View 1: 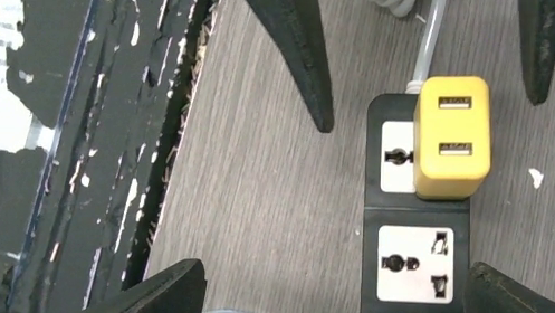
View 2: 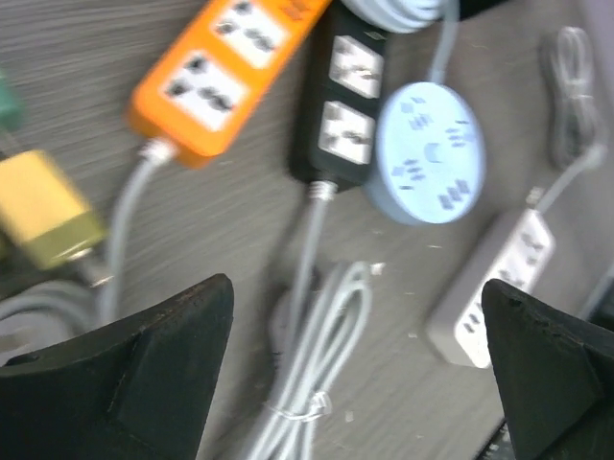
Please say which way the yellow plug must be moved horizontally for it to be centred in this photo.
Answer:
Right
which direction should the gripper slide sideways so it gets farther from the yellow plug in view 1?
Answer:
Left
